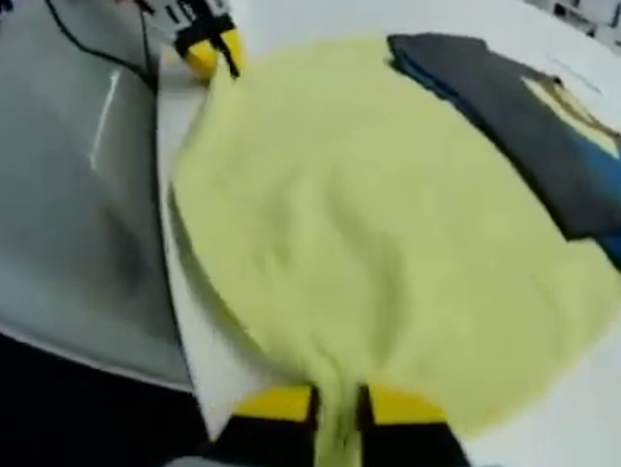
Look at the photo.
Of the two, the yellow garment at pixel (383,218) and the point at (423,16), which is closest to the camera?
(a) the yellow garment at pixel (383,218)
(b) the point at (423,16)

a

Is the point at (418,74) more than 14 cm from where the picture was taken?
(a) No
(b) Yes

b

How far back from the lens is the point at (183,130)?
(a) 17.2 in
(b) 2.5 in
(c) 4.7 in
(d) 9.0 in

d

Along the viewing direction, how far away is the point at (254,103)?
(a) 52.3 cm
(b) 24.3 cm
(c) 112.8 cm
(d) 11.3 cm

b

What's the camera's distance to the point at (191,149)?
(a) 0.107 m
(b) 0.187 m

b

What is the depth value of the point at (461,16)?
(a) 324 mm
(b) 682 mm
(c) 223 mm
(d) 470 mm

d

